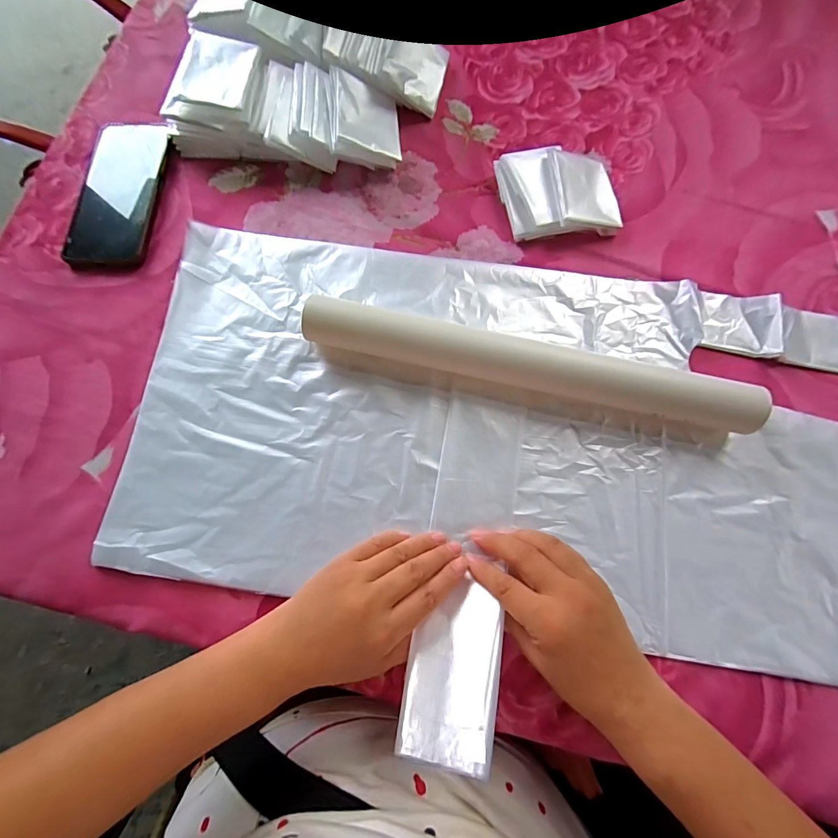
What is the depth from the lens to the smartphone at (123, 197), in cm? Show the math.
Opposite edges: (135, 124), (99, 269)
Physical size across the view ~ 14.7 cm
Apparent size = sqrt((135 - 99)**2 + (269 - 124)**2) = 149 px
Focal length ~ 390 px
Depth = focal length * physical size / apparent size = 390 * 14.7 / 149 = 38.5 cm
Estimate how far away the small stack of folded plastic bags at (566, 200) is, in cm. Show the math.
Opposite edges: (498, 194), (615, 195)
Physical size across the view ~ 11.1 cm
Apparent size = sqrt((615 - 498)**2 + (195 - 194)**2) = 117 px
Depth = focal length * physical size / apparent size = 390 * 11.1 / 117 = 37.0 cm
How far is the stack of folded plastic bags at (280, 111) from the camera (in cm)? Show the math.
Opposite edges: (166, 94), (401, 153)
Physical size across the view ~ 23.7 cm
Apparent size = sqrt((401 - 166)**2 + (153 - 94)**2) = 242 px
Depth = focal length * physical size / apparent size = 390 * 23.7 / 242 = 38.2 cm
